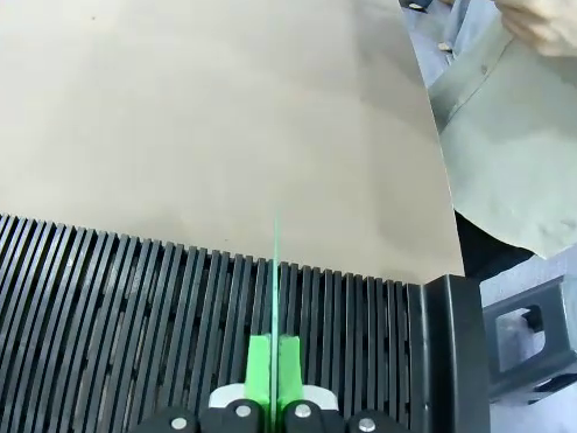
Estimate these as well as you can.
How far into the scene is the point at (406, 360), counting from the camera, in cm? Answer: 26.9cm.
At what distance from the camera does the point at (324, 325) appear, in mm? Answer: 269mm.
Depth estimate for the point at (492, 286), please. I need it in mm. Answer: 1410mm.
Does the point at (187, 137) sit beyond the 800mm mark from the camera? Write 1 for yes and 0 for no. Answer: 0
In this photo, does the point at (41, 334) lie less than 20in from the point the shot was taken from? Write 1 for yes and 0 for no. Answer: 1
